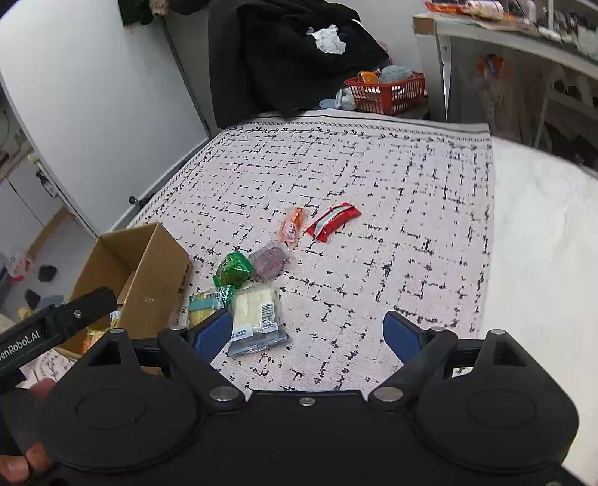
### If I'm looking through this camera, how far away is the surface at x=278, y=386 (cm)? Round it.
25 centimetres

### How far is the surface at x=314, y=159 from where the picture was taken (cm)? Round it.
49 centimetres

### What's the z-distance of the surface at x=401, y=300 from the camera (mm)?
279 millimetres

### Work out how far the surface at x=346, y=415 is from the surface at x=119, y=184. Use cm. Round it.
161 centimetres

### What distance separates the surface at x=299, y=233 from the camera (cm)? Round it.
38 centimetres

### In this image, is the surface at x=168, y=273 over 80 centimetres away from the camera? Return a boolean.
False

